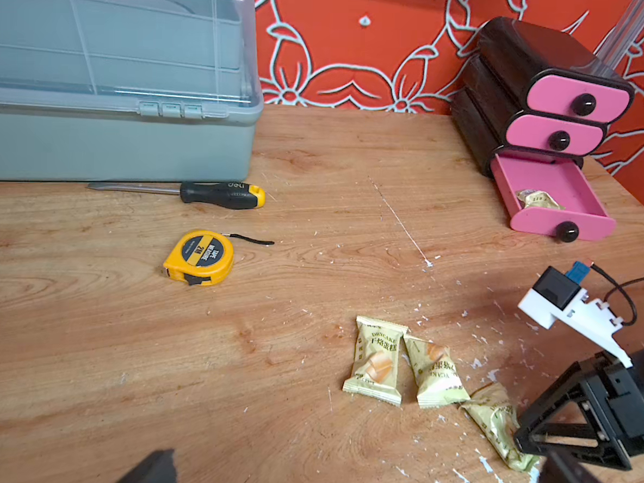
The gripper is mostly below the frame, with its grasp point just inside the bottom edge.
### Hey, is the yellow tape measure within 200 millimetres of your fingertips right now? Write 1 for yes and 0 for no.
0

